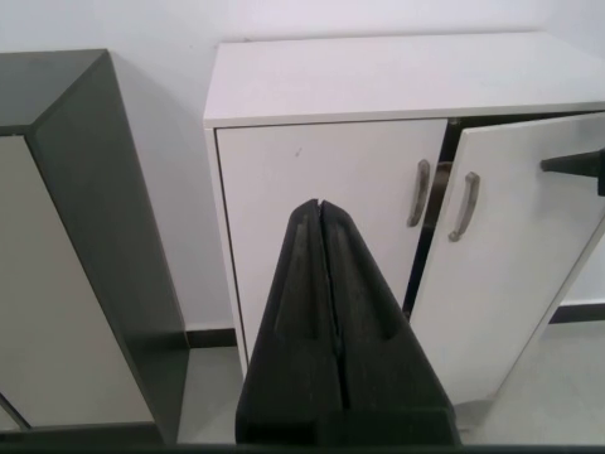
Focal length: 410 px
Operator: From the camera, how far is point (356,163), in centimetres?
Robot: 44.1 centimetres from the camera.
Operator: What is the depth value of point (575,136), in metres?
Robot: Close to 0.457 metres.
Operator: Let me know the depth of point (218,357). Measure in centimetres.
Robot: It's about 99.0 centimetres away.
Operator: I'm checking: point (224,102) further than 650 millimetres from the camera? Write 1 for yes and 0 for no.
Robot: 0
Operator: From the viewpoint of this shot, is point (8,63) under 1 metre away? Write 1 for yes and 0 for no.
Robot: 1
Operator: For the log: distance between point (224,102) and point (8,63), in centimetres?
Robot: Just about 33.7 centimetres.
